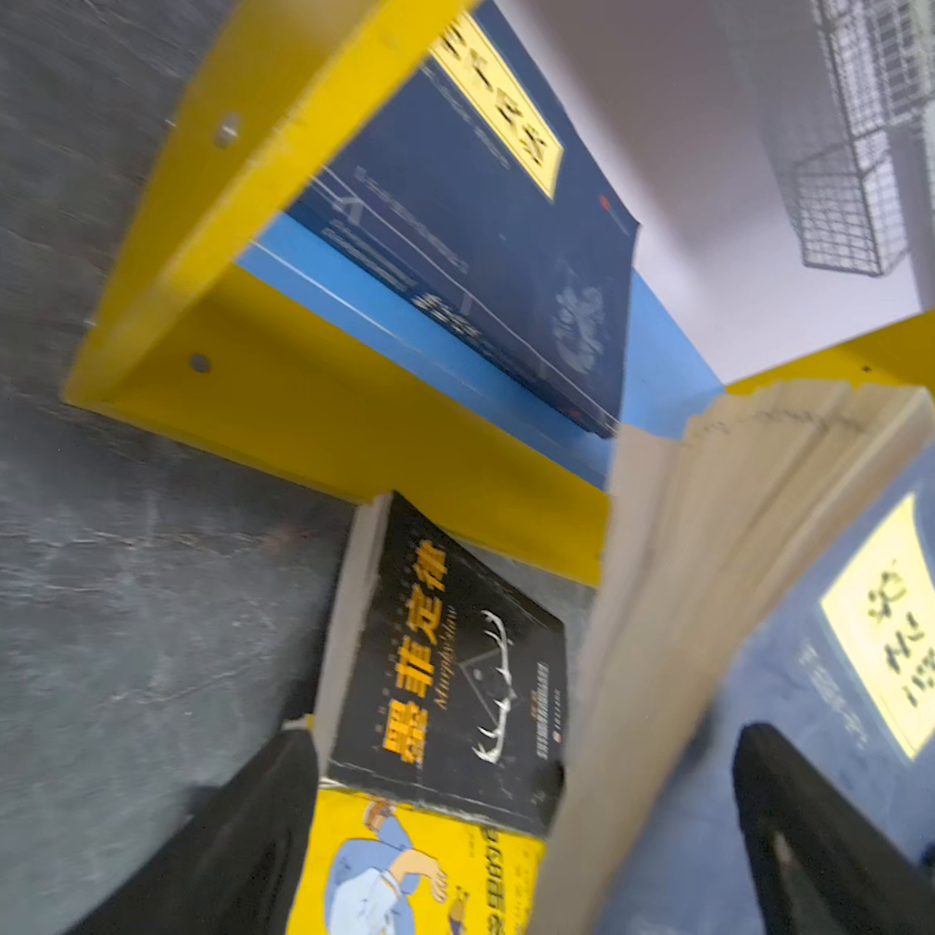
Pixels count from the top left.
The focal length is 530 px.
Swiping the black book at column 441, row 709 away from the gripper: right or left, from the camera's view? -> left
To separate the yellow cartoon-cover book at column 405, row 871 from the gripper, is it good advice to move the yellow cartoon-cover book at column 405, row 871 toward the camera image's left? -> yes
